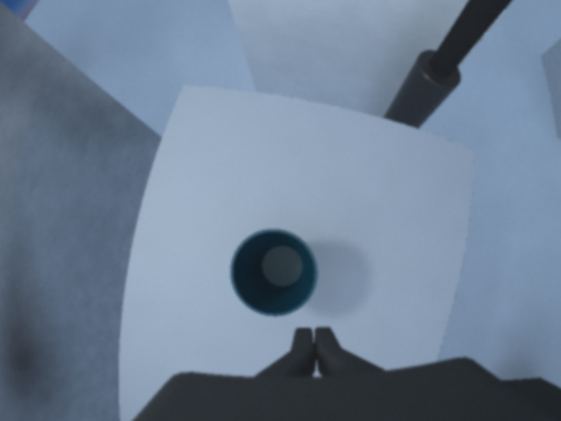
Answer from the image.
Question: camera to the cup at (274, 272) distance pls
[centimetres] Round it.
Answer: 37

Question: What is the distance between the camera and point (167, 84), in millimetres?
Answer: 1376

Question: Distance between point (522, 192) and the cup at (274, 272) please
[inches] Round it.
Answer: 62

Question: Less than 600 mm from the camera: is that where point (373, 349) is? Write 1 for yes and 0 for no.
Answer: 1

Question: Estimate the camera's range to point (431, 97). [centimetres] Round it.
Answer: 41

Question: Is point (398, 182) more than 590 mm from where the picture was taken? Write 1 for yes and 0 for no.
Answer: 0

